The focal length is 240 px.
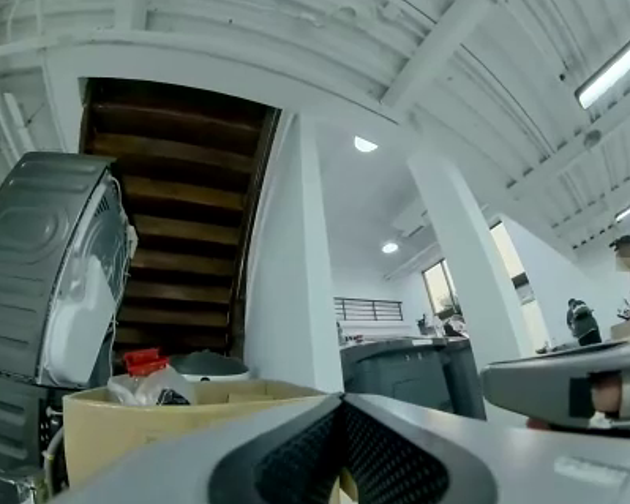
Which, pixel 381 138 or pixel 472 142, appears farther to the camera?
pixel 472 142

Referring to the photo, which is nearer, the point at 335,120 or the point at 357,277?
the point at 335,120

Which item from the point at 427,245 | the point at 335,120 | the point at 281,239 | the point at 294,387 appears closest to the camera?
the point at 294,387

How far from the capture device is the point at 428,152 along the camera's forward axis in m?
1.47

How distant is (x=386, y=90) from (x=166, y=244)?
192.6cm

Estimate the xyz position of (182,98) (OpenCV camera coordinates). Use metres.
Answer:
(-0.864, -1.009, 1.354)

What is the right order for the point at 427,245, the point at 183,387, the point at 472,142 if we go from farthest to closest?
1. the point at 427,245
2. the point at 472,142
3. the point at 183,387

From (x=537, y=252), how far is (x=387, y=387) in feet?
19.91

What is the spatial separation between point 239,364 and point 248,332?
753 mm

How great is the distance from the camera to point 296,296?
889 millimetres

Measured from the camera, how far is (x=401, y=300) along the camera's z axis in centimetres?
733.8

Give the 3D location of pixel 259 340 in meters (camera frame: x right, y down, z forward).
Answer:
(-0.362, 0.561, 1.452)

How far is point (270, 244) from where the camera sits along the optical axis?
148.1cm

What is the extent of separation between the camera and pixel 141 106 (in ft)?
4.00

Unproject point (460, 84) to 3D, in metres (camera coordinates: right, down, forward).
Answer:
(0.993, -1.227, 1.370)

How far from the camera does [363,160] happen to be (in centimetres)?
447.3

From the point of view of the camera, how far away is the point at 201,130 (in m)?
1.43

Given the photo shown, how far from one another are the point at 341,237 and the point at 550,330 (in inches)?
223.78

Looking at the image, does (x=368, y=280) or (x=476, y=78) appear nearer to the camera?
(x=476, y=78)

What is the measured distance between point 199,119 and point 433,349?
1.84m

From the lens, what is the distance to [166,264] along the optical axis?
5.513ft

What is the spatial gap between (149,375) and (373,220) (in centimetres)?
592.9

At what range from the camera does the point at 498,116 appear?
1.53m
